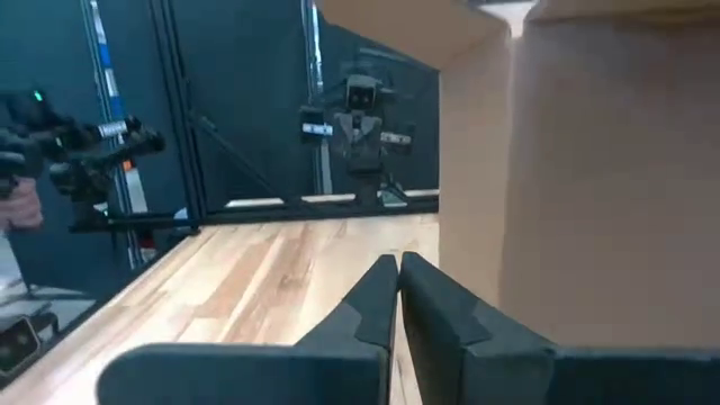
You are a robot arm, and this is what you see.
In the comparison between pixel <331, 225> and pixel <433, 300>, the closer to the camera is pixel <433, 300>.
